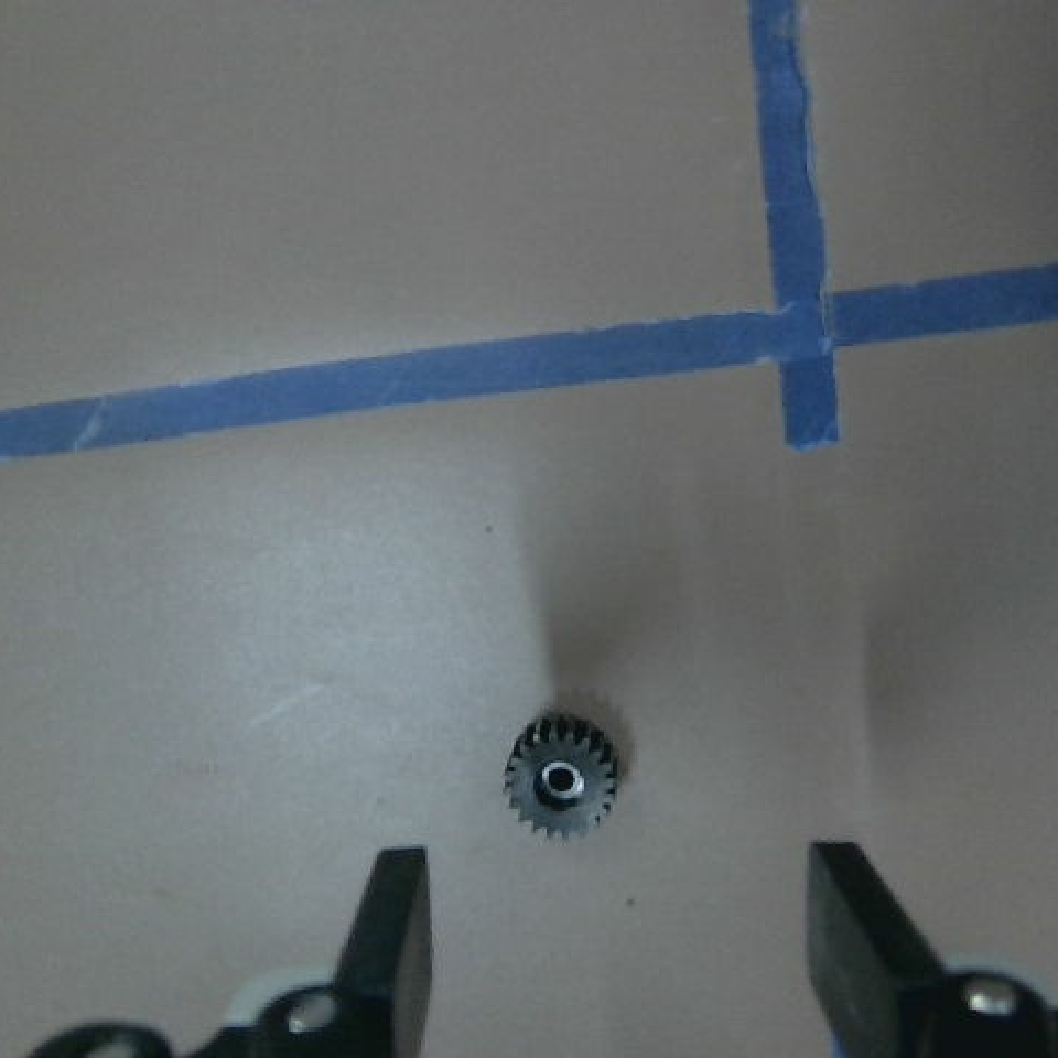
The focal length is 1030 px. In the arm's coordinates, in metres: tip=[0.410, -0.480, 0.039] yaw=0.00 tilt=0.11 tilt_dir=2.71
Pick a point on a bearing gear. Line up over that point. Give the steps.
Bearing gear: pixel (563, 765)
Spot straight below the gripper: (622, 803)
Offset right in the picture ≈ -0.011 m
Offset up in the picture ≈ 0.010 m
Picture right, in the arm's axes = (cos(yaw), sin(yaw)) = (cos(0.00), sin(0.00)) = (1.000, 0.000)
Picture up, in the arm's axes = (-sin(yaw), cos(yaw)) = (0.000, 1.000)
Move = offset right × picture right + offset up × picture up = -0.011 × (1.000, 0.000) + 0.010 × (0.000, 1.000) = (-0.011, 0.010) m
New position = tip + move = (0.410, -0.480) + (-0.011, 0.010) = (0.399, -0.470) m
Length of the move = √((-0.011)² + 0.010²) = 0.015 m
Lined up before the move (within 0.02 m)? 0.015 < 0.02, so yes
